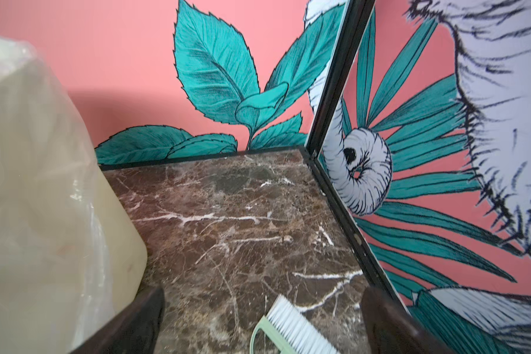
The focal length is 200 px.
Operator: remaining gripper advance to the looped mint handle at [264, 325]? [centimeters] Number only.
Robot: 9.7
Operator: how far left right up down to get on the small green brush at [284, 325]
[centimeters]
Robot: right by 3.3; down by 19.5
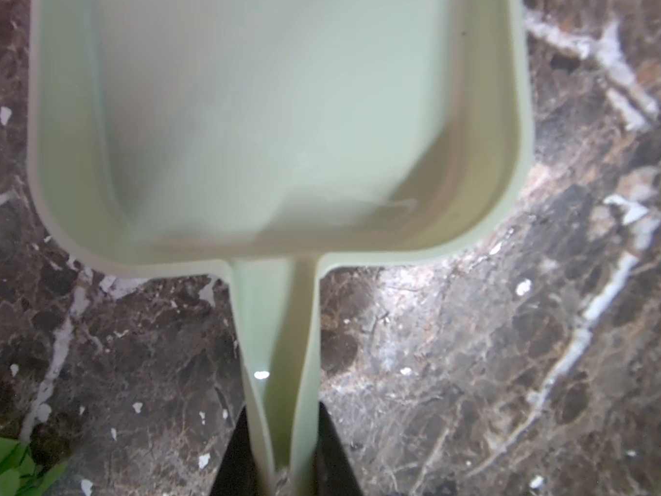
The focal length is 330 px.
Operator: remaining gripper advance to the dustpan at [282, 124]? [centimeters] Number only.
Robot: 4.8
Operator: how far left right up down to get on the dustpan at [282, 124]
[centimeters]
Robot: right by 0.1; up by 7.0
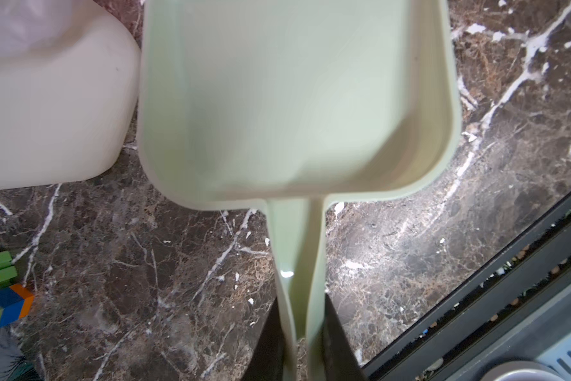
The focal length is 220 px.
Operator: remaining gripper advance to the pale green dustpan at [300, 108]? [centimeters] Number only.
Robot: 4.7
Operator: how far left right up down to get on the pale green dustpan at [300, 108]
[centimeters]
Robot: right by 0.1; up by 7.0
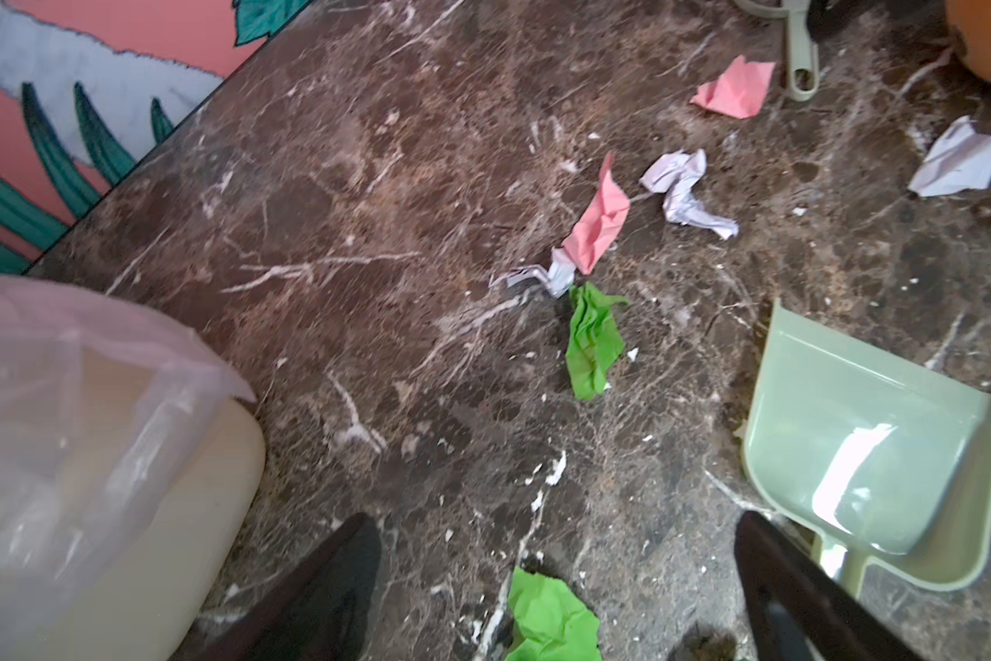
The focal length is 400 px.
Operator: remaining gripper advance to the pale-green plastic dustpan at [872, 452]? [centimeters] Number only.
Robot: 10.9
